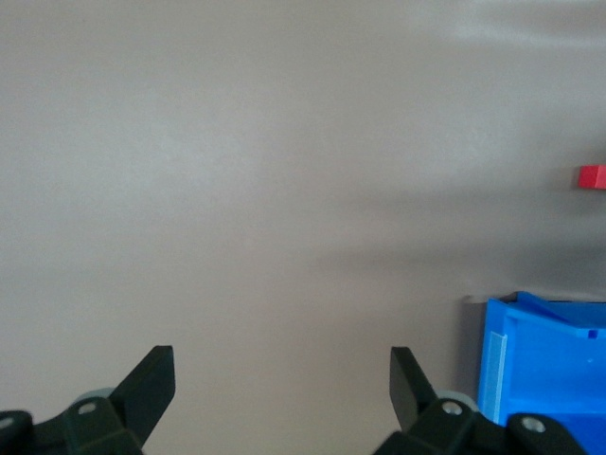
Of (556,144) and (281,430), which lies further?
(281,430)

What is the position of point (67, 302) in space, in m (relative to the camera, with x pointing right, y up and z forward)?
(-0.388, -0.116, 0.592)

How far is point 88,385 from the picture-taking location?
2.020 feet

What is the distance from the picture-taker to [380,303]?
1.990 ft

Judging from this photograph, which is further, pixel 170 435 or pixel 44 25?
pixel 170 435

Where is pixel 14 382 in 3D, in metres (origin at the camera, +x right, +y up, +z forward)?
(-0.486, -0.252, 0.609)

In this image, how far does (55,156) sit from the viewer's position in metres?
0.554

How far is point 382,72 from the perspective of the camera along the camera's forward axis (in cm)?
55.3

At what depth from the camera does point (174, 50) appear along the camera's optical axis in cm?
53.6

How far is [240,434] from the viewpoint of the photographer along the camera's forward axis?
2.079 feet

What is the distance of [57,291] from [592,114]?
90.2cm

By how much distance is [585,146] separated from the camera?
581mm

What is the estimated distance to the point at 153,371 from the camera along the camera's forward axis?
0.431 ft

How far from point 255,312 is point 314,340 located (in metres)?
0.111

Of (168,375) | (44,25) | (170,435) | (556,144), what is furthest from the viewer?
(170,435)

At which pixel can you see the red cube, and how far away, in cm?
(592, 176), 56.9 cm

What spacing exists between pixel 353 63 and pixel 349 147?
12.4 centimetres

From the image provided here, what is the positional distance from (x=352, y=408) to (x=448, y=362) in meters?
0.182
